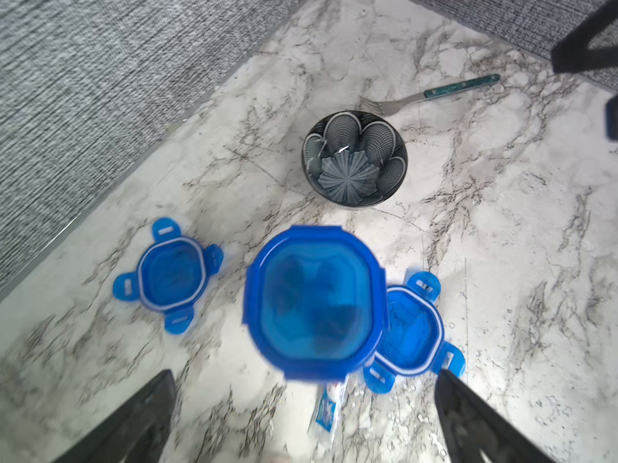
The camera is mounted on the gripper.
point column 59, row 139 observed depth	28.4 cm.
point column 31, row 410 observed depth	24.1 cm.
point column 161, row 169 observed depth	32.9 cm.
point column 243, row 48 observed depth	39.8 cm.
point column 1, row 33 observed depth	21.6 cm.
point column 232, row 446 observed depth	23.8 cm.
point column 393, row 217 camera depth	31.6 cm.
